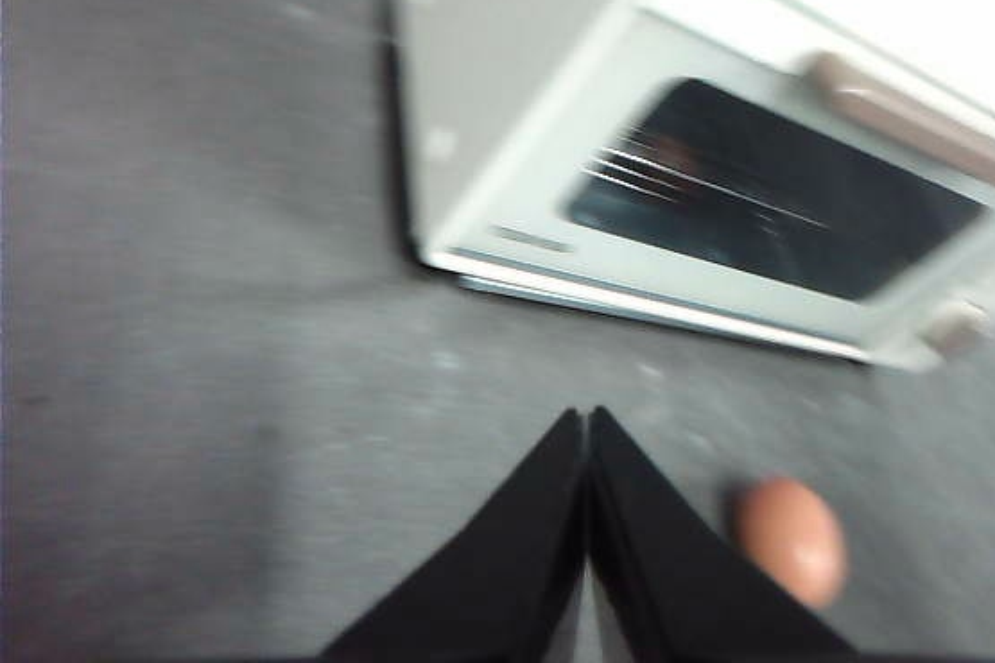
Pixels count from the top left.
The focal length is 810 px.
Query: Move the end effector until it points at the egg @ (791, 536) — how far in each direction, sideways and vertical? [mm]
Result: 90 millimeters right / 184 millimeters down
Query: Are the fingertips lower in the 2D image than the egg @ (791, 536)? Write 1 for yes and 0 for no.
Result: 0
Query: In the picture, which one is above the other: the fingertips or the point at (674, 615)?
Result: the fingertips
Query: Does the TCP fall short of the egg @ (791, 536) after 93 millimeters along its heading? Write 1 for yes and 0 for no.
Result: 1
